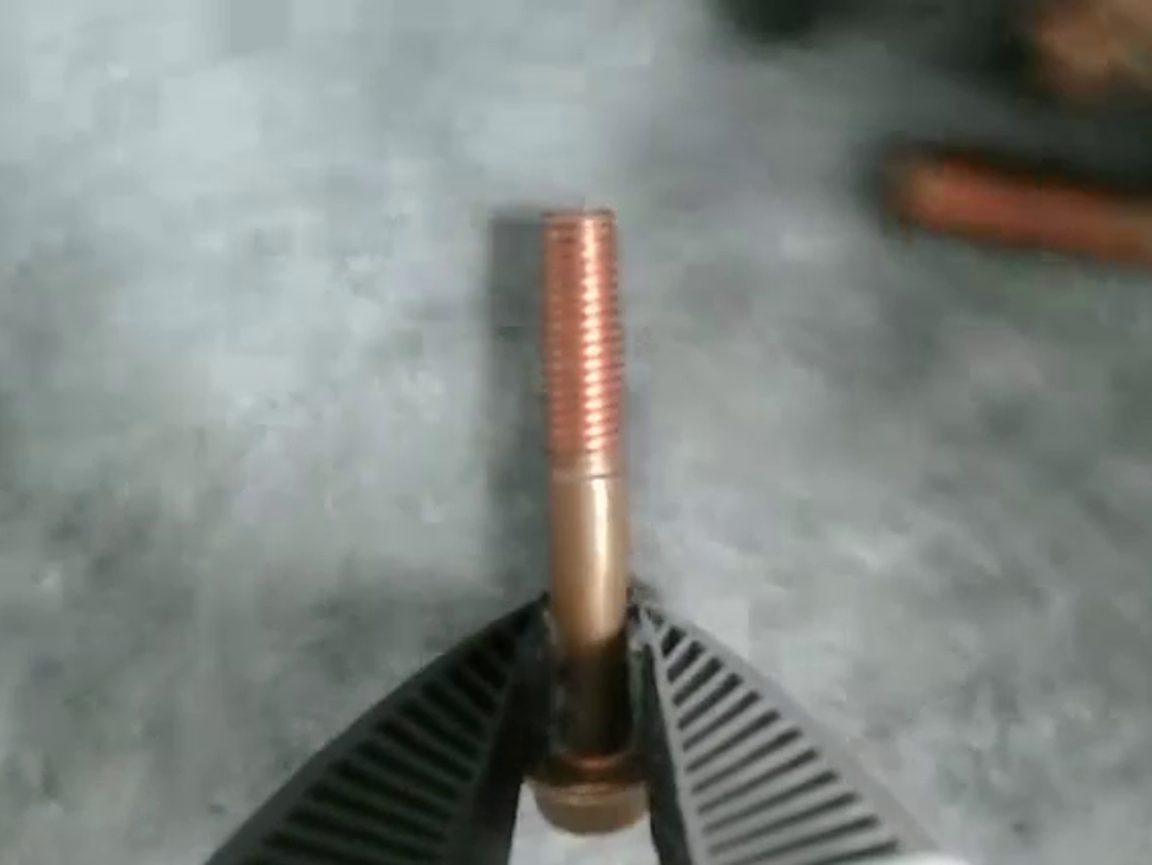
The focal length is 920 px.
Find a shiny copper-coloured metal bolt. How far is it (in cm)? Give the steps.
Pixel: (588, 786)
Endpoints: (562, 212), (591, 832)
Span in pixels = sqrt((591 - 562)**2 + (832 - 212)**2) = 621 px
True span ~ 7.9 cm
Depth = focal length * true span / span in pixels = 920 * 7.9 / 621 = 11.7 cm
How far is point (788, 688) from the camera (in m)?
0.136
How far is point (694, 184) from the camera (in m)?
0.113
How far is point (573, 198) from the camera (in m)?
0.115
